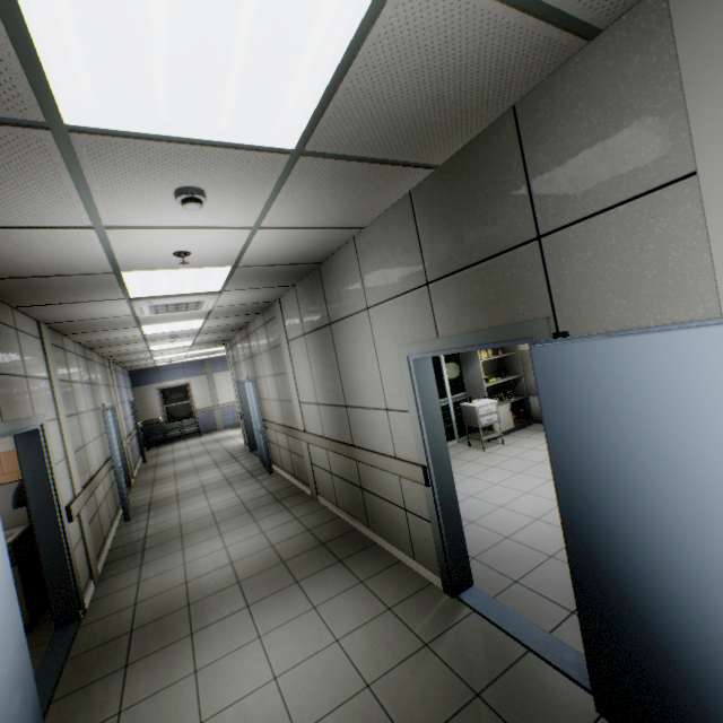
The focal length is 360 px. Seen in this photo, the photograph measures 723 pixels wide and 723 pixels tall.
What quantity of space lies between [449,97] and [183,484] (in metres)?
9.06

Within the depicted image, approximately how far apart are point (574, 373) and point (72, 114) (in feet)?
7.77

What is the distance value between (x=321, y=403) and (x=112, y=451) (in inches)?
168

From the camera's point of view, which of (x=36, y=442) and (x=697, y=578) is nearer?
(x=697, y=578)

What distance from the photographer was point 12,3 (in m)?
0.99

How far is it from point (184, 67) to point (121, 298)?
3489mm

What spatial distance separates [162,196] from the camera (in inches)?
81.7

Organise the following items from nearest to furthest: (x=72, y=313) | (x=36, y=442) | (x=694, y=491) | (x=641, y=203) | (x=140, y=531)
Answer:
(x=694, y=491) < (x=641, y=203) < (x=36, y=442) < (x=72, y=313) < (x=140, y=531)

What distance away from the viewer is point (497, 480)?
527cm

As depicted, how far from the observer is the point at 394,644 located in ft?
8.89

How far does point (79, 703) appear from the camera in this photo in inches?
107

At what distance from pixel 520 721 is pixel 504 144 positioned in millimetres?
3196

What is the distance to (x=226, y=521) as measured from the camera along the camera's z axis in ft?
18.7

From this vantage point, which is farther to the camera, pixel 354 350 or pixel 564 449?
pixel 354 350

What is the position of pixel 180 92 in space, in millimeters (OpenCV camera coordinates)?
(-689, -1024, 1374)

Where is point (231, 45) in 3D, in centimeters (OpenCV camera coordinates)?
(-44, -107, 122)

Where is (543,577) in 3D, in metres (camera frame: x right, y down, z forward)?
(1.57, 1.86, 3.11)

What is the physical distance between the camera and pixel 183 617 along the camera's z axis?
351 cm

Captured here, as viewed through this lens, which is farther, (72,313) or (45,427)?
(72,313)

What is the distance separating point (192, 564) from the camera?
452 cm

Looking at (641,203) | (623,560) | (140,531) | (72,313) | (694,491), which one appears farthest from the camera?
(140,531)

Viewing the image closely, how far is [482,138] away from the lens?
2.07 meters

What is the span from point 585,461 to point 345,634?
2388 mm
